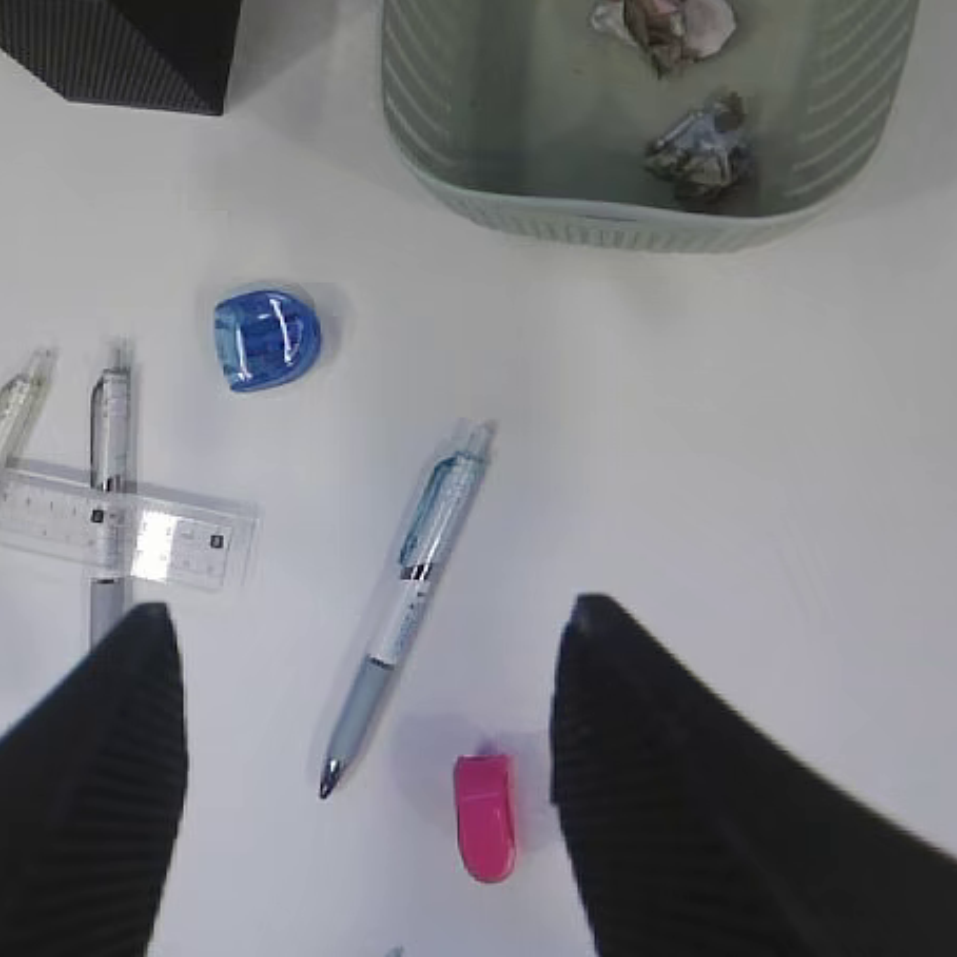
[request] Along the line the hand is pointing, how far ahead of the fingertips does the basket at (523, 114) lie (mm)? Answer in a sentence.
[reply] In the gripper's forward direction, the gap from the tips to the basket at (523, 114) measures 309 millimeters.
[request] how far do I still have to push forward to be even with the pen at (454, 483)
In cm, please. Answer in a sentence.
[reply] The axial distance from the jaws to the pen at (454, 483) is 24.0 centimeters.
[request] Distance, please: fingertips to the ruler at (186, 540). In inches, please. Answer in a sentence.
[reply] The ruler at (186, 540) is located 11.8 inches from the end effector's fingertips.
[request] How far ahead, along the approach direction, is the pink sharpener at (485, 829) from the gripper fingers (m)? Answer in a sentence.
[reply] For the fingertips to be even with the pink sharpener at (485, 829), the arm must advance 0.156 meters.
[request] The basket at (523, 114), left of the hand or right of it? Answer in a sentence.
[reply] Compared with the jaws, the basket at (523, 114) is off to the right.
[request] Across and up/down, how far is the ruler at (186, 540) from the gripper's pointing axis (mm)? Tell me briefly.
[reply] You'd move 65 millimeters to the left and 144 millimeters down.
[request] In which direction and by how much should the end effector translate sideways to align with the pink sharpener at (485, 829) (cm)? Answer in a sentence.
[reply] Compared with the fingertips, the pink sharpener at (485, 829) sits off to the side by 4.4 centimeters to the right.
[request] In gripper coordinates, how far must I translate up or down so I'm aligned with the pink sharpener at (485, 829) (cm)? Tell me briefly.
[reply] The gripper should go 19.6 centimeters down.
